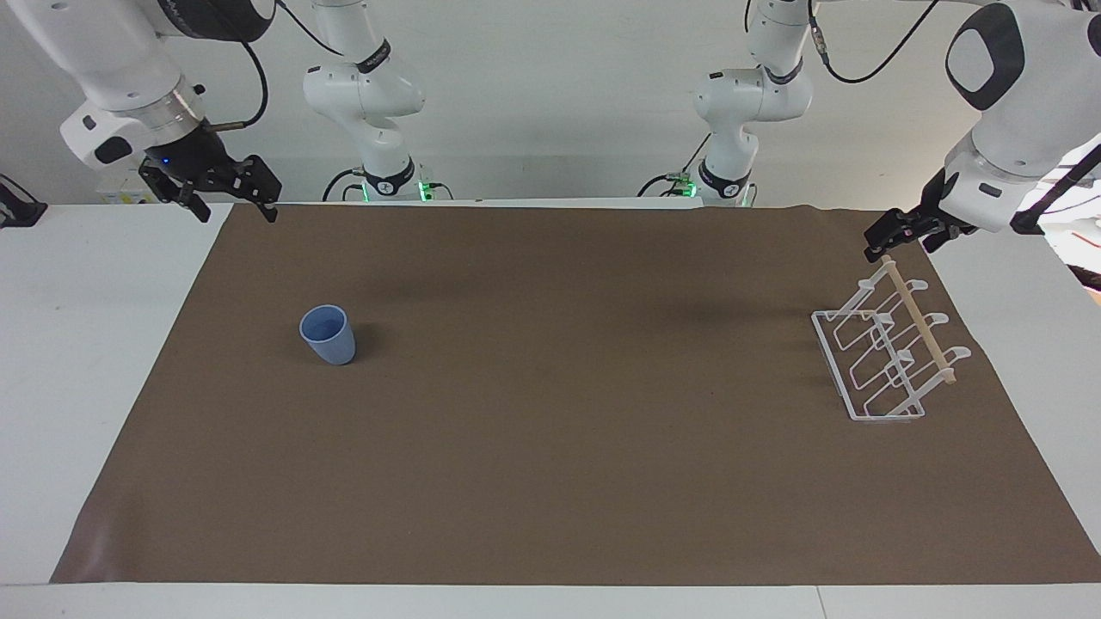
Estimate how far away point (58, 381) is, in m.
0.960
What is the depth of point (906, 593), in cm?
78.4
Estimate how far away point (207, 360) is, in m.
0.990
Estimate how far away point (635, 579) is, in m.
0.789
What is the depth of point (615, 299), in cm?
109.3
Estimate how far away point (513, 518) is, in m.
0.839
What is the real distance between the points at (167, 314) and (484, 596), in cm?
82.7
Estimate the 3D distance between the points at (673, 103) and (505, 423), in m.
1.282
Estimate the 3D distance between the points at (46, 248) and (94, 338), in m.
0.306
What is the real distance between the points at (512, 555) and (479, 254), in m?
0.618
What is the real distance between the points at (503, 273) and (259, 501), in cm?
60.1
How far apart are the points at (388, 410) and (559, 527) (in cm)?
36.1
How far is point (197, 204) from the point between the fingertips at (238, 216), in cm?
4.9
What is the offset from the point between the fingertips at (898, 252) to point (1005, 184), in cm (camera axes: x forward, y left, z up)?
-20.1, 1.9, 5.0
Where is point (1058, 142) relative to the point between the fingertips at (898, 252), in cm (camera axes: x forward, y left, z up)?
-25.3, 1.3, 7.8
